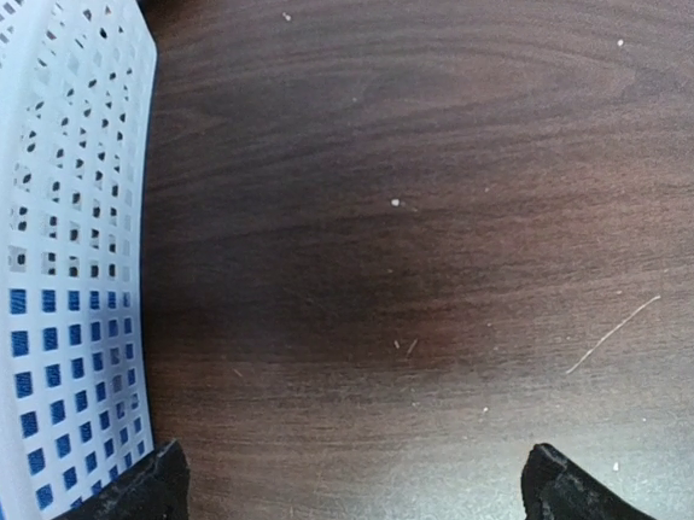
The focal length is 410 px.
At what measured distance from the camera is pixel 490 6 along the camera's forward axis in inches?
6.39

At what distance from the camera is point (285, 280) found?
0.542 ft

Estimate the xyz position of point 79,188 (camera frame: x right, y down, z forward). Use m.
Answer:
(-0.094, -0.025, 0.121)

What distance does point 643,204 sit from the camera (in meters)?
0.145

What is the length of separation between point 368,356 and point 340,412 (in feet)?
0.085

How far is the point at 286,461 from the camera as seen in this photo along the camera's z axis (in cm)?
15.9

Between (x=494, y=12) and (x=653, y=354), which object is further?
(x=494, y=12)

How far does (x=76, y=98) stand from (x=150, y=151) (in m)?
0.070

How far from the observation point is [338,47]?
17.1 cm

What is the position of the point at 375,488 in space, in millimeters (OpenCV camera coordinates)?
(12, 96, 152)

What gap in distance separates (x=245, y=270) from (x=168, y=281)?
39mm

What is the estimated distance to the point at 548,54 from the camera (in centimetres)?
15.6

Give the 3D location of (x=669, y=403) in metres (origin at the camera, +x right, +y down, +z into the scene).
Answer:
(0.145, 0.064, 0.135)

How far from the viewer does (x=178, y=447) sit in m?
0.092

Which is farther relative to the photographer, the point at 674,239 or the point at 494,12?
the point at 494,12

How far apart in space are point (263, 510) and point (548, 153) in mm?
201

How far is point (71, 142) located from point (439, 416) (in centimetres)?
17.0

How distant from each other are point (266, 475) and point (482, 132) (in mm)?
175

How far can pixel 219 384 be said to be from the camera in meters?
0.166

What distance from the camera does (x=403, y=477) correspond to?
151 millimetres
